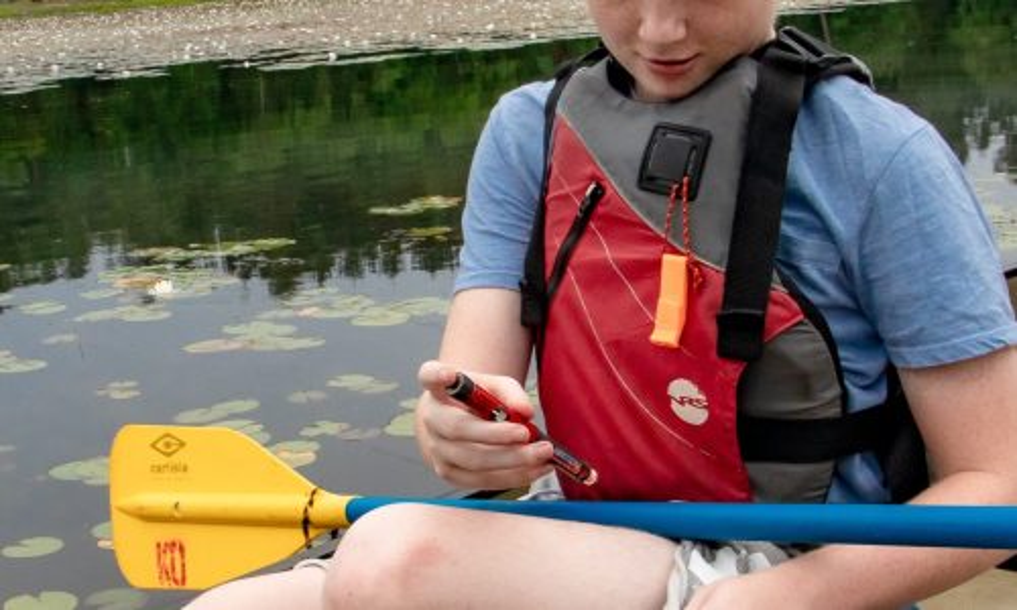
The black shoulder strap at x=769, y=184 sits 6.8 ft from the camera.
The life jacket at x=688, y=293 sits 6.9 ft from the camera.
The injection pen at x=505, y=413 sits 6.6 ft from the camera.
